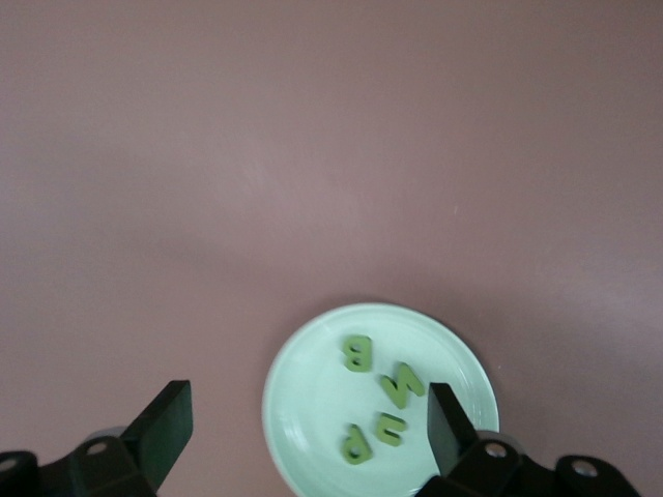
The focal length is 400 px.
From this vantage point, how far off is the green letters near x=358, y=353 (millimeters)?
362
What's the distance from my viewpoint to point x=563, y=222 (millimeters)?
341
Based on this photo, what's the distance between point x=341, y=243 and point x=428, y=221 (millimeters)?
81
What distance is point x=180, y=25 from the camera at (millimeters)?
400
